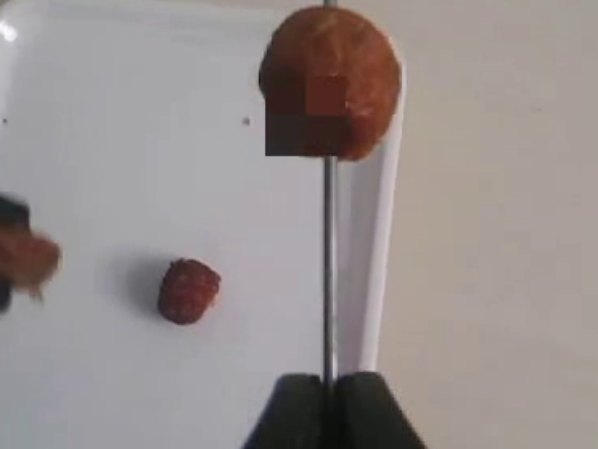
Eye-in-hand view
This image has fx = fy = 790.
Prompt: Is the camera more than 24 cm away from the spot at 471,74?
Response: yes

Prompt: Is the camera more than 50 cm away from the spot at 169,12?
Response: no

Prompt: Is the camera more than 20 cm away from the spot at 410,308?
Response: yes

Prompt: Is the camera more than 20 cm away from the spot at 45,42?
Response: yes

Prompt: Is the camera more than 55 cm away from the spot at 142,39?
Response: no

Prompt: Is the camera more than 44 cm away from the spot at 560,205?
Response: no

